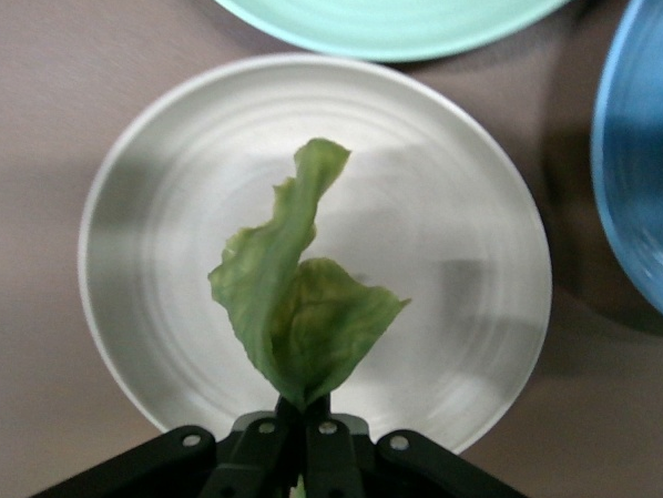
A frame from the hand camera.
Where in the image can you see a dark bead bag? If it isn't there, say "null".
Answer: null
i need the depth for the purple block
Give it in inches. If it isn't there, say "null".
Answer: null
Camera distance of the lettuce (inches)? If it isn't there, say "null".
Answer: roughly 5.0 inches
